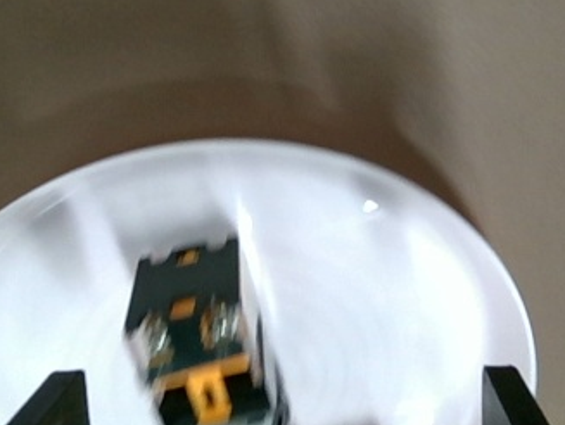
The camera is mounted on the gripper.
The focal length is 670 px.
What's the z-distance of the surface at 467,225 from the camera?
174 mm
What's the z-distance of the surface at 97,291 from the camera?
184 mm
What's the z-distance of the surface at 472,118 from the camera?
175 mm
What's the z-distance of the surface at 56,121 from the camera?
167 mm
